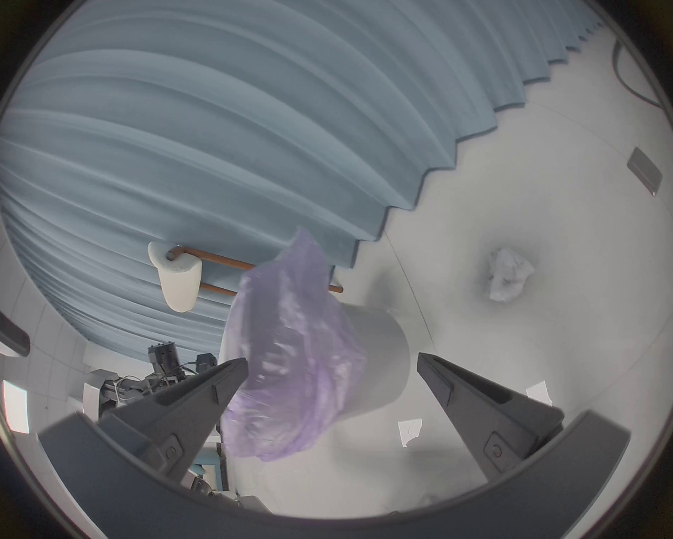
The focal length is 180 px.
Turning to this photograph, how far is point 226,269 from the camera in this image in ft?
2.607

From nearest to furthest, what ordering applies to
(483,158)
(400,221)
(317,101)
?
1. (317,101)
2. (483,158)
3. (400,221)

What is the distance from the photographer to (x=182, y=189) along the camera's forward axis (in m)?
0.444

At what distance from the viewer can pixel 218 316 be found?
1033 millimetres

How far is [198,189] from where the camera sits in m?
0.470

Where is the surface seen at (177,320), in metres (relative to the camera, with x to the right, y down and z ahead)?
(-1.153, 0.367, 1.053)

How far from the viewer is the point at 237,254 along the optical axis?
0.697 meters

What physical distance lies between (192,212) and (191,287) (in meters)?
0.321

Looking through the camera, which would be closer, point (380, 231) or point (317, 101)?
point (317, 101)

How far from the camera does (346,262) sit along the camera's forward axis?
31.54 inches

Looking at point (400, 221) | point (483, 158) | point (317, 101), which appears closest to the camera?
point (317, 101)

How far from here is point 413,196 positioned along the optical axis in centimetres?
61.0

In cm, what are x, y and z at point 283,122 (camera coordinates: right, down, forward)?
(-13.9, -39.3, 40.4)

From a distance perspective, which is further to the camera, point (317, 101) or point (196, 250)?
point (196, 250)

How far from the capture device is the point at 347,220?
2.069ft

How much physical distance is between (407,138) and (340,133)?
243 mm

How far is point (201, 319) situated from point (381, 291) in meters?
1.224

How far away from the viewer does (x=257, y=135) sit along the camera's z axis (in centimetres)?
41.7

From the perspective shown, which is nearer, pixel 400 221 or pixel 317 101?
pixel 317 101

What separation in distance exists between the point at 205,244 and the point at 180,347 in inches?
59.68

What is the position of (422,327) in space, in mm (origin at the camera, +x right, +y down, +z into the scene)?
(248, 167, 494)

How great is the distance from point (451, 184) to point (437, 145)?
0.143 m

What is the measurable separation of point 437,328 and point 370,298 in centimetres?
29.4
